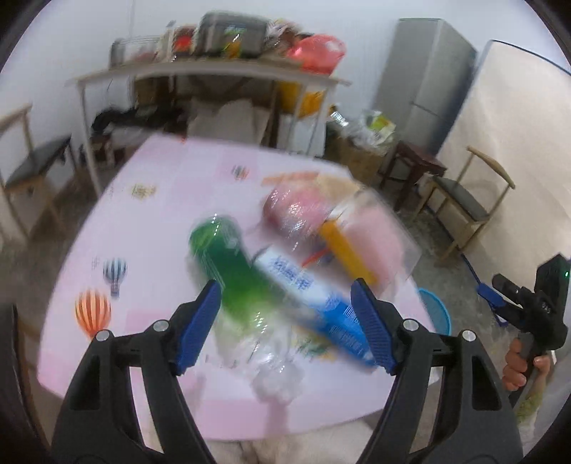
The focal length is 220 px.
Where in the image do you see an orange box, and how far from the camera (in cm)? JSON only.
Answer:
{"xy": [346, 250], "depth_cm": 30.7}

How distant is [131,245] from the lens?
280 mm

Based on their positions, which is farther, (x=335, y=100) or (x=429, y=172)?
(x=335, y=100)

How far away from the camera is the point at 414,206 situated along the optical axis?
1567 millimetres

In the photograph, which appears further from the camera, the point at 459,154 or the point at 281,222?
the point at 459,154

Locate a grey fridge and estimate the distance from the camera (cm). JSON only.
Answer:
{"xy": [425, 82], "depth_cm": 118.5}

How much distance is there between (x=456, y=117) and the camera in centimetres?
129.5

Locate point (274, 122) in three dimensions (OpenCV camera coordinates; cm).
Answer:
(-8.9, -76.9, 148.3)

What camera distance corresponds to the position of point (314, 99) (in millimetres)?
1505

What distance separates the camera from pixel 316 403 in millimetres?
186

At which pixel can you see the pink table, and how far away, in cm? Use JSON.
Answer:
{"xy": [150, 228], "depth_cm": 31.3}

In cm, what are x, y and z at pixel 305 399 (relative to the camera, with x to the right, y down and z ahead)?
(2.1, 19.0, 18.8)

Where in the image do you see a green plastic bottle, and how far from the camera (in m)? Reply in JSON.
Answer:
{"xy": [228, 261], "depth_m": 0.239}

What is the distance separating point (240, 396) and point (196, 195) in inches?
13.92

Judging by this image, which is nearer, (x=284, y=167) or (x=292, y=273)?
(x=292, y=273)

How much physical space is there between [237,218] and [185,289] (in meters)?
0.161

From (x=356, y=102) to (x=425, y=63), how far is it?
2.901 feet

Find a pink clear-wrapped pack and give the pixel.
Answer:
(307,211)

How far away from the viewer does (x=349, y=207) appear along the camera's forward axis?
1.001ft

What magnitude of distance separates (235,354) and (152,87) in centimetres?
164.3

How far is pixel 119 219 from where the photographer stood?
0.308 m

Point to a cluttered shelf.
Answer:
(211,75)

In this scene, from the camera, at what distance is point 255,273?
0.819 feet
